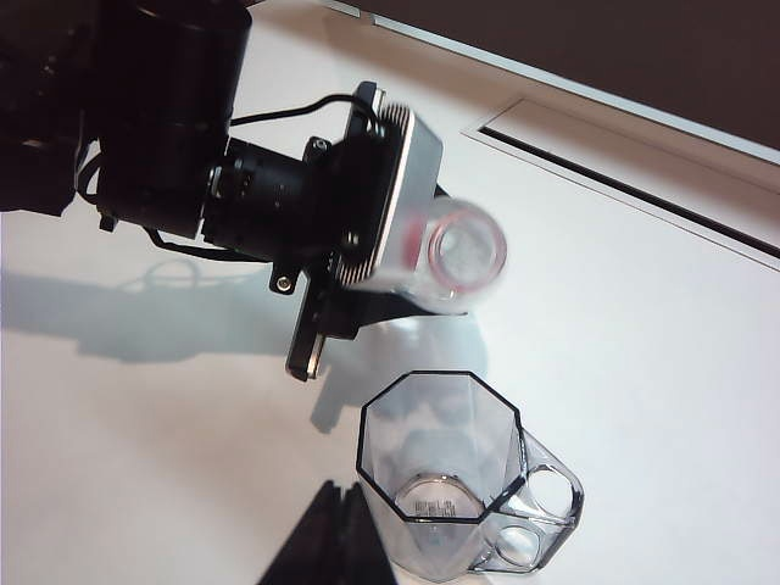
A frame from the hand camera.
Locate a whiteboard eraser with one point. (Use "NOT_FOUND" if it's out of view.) NOT_FOUND
